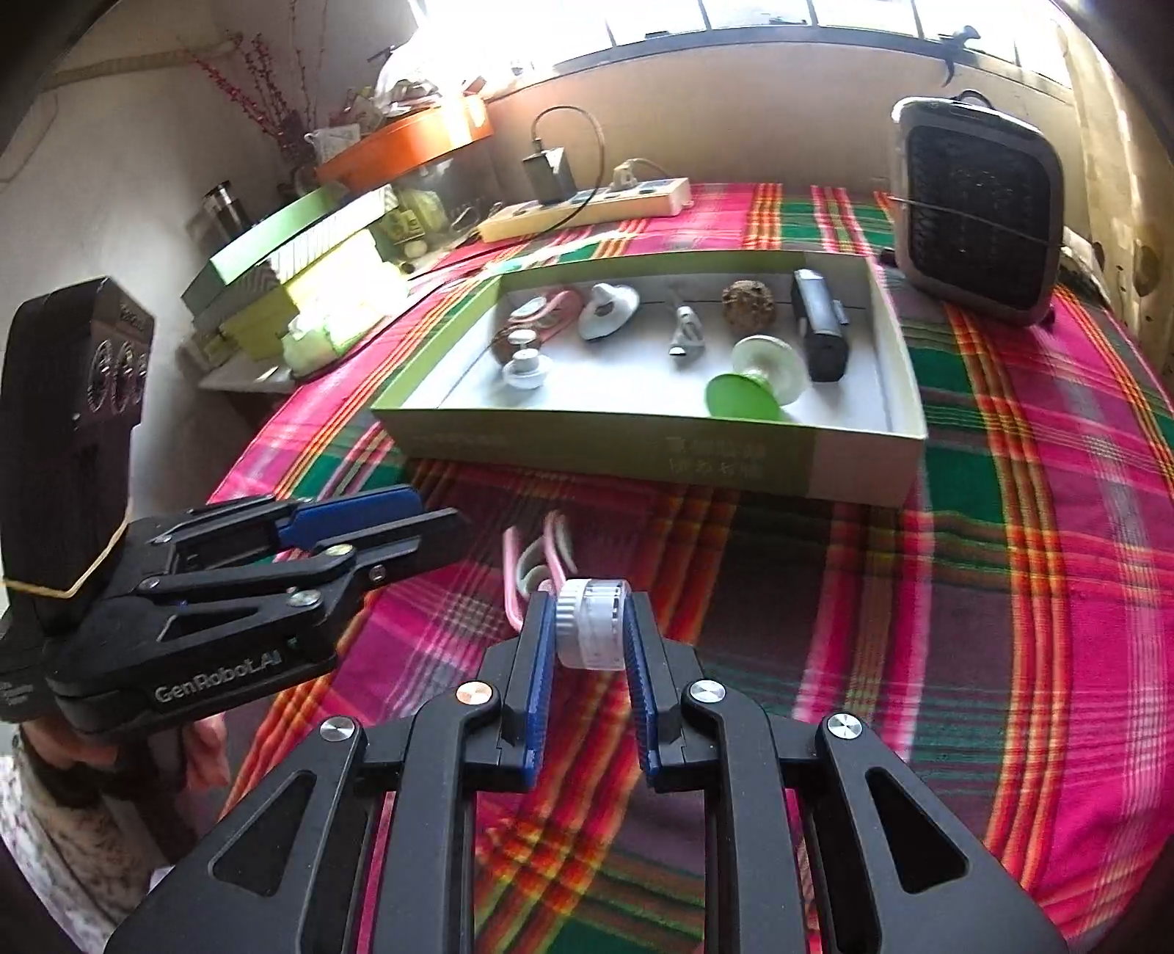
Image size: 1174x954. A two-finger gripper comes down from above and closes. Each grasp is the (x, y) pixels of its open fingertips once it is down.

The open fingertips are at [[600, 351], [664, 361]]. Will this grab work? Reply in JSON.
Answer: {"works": false, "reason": "misses"}

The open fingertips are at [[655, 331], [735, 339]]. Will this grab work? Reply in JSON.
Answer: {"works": true}

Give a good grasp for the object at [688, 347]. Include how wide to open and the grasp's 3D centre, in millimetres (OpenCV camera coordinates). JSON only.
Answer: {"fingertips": [[655, 338], [723, 349]], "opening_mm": 40, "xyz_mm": [54, -78, 222]}

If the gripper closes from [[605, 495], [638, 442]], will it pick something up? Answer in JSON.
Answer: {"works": true}

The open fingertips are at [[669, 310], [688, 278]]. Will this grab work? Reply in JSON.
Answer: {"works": true}

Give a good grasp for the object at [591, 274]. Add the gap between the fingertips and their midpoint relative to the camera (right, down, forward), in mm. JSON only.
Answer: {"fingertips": [[847, 389], [931, 397]], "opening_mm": 41, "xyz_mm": [130, -42, 157]}

